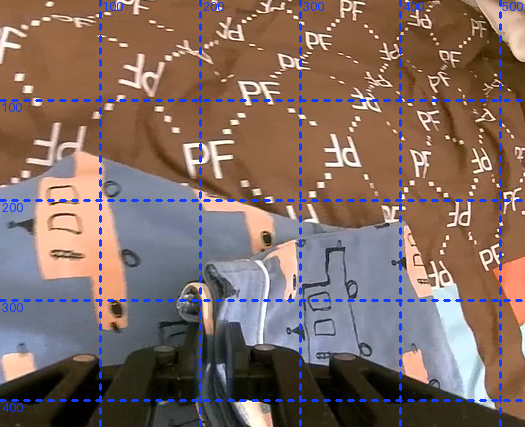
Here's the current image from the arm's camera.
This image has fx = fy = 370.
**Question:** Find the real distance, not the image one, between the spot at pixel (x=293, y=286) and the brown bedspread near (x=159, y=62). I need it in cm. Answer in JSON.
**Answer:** {"value_cm": 17}

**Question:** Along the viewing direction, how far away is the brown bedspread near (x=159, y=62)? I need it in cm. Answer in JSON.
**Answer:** {"value_cm": 23}

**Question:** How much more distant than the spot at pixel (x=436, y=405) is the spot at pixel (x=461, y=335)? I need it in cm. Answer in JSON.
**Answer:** {"value_cm": 21}

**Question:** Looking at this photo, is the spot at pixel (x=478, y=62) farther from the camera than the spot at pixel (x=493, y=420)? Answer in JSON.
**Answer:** {"value": true}

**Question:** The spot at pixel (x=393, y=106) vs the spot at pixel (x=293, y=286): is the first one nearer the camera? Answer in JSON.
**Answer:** {"value": false}

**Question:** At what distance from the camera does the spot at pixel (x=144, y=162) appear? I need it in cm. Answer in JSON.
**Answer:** {"value_cm": 22}

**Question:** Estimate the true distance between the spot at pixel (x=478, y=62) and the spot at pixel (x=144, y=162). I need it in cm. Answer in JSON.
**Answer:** {"value_cm": 46}

